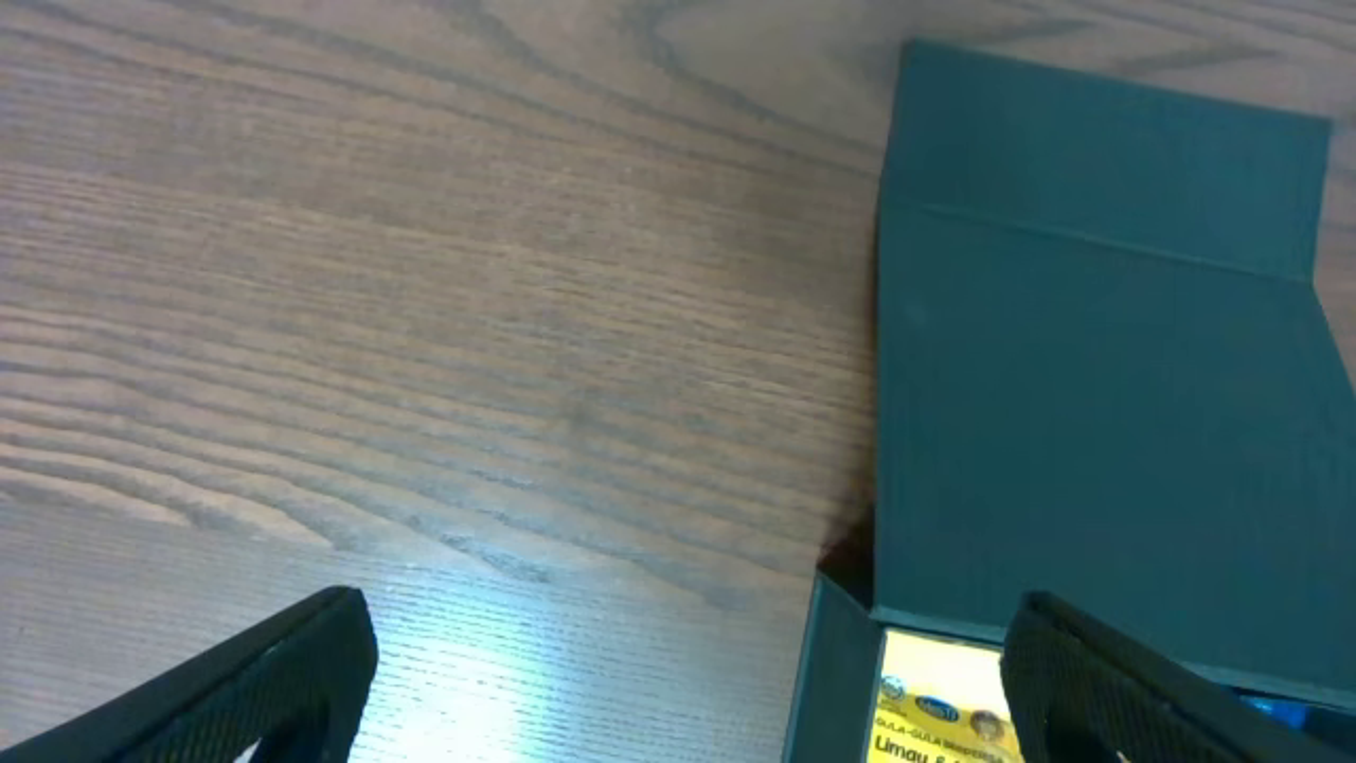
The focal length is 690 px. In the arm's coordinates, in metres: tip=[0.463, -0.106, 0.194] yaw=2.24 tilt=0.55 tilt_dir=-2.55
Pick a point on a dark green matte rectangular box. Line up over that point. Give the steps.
Dark green matte rectangular box: at (1117, 435)
Spot straight below the gripper: (657, 503)
Error right in the picture ≈ 0.174 m
Error up in the picture ≈ 0.031 m
Picture right, in the arm's axes = (cos(yaw), sin(yaw)) = (cos(2.24), sin(2.24)) = (-0.620, 0.784)
Picture up, in the arm's axes = (-sin(yaw), cos(yaw)) = (-0.784, -0.620)
Move = error right × picture right + error up × picture up = 0.174 × (-0.620, 0.784) + 0.031 × (-0.784, -0.620) = (-0.132, 0.117) m
New position = tip + move = (0.463, -0.106) + (-0.132, 0.117) = (0.331, 0.011) m
Distance to move = √((-0.132)² + 0.117²) = 0.176 m
Already lined up (within 0.02 m)? 0.176 ≥ 0.02, so no
